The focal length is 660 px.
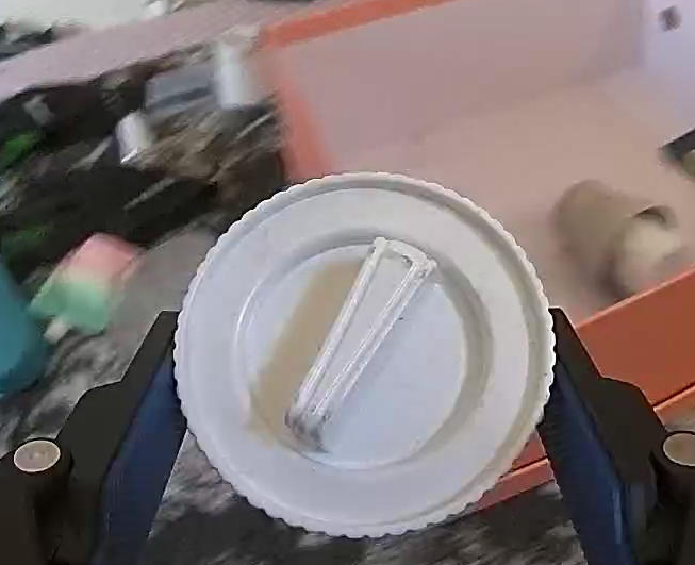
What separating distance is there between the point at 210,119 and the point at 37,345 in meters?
0.28

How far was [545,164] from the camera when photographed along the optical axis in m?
0.46

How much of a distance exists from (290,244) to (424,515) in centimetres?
4.8

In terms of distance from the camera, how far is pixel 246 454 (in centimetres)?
10.0

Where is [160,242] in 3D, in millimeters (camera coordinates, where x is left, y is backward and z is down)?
(141, -482, -28)

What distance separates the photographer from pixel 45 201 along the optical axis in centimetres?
51.2

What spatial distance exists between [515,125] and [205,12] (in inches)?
19.04

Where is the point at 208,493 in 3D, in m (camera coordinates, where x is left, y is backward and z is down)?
(0.075, -0.340, 0.117)

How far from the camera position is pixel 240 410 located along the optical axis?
10.3 centimetres

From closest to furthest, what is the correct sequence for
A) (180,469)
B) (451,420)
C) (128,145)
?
(451,420) < (180,469) < (128,145)

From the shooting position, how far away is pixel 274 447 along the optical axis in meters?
0.10

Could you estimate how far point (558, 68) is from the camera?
0.49 metres

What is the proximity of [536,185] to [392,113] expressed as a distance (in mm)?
121

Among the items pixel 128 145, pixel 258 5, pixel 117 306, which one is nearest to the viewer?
pixel 117 306

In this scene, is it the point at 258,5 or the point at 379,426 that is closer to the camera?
the point at 379,426

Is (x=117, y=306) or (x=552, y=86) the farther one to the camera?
(x=552, y=86)

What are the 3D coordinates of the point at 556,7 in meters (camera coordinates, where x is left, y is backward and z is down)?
(-0.160, -0.450, -0.205)

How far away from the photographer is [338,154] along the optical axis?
492mm

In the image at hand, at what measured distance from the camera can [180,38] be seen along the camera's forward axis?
0.74m

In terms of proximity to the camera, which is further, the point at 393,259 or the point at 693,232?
the point at 693,232

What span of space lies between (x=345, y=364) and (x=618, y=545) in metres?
0.05

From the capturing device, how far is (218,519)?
0.33 m

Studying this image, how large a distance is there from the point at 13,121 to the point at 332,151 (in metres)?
0.35
